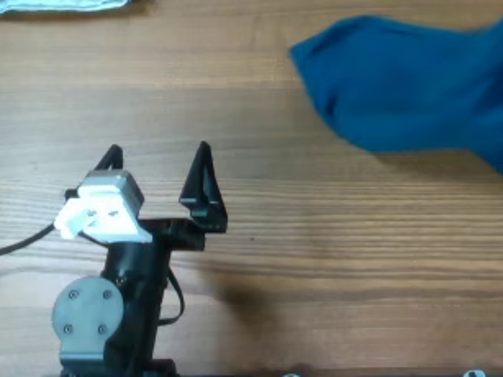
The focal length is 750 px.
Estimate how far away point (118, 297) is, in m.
0.59
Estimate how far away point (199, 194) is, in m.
0.69
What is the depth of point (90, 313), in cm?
59.0
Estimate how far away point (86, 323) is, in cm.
58.7
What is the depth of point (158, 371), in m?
0.65
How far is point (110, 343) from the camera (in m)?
0.59
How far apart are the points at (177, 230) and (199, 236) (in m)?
0.04
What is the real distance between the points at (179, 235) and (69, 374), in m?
0.15
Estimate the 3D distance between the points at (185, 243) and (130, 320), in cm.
11.1
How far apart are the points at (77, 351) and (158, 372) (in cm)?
9.1
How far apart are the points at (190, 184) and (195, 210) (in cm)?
2.5
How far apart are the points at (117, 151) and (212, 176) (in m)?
0.11
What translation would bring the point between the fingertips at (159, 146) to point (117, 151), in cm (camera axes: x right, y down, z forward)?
-4.6, 0.5, 1.0
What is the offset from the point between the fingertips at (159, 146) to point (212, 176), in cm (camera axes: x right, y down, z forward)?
5.6, 2.9, -1.4
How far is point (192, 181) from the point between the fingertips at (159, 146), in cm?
7.6
